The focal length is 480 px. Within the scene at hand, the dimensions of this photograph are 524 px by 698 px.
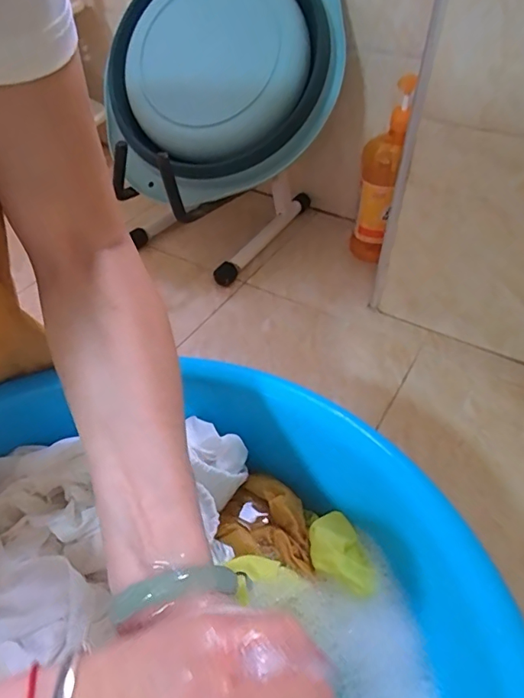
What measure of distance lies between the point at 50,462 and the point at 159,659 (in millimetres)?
226

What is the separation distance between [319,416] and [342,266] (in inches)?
18.80

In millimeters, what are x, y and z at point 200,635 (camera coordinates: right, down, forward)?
(-25, 117, 194)

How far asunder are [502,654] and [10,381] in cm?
40.2

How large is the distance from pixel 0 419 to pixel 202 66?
22.32 inches

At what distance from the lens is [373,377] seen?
0.634 m

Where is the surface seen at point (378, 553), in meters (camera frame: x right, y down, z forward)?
(0.089, 0.157, 0.365)

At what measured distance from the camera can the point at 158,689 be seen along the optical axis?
17.6 centimetres

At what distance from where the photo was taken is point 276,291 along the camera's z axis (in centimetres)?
76.7

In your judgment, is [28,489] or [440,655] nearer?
[440,655]

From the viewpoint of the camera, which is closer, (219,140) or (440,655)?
(440,655)

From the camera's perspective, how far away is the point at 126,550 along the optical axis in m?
0.251

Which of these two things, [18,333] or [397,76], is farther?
[397,76]

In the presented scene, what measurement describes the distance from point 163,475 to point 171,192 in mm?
493

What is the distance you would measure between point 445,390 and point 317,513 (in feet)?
0.953

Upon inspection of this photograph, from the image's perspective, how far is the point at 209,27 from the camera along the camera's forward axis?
0.687m

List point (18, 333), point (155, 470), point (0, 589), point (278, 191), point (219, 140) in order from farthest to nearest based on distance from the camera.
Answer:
point (278, 191)
point (219, 140)
point (18, 333)
point (0, 589)
point (155, 470)

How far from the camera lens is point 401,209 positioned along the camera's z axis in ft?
2.010

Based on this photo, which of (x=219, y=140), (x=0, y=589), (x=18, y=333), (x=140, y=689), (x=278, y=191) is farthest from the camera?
(x=278, y=191)

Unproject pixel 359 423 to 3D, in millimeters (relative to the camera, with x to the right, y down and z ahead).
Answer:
(78, 59, 378)

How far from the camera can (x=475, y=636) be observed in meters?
0.281

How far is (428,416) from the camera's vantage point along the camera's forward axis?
58.8cm

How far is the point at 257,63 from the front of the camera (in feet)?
2.187
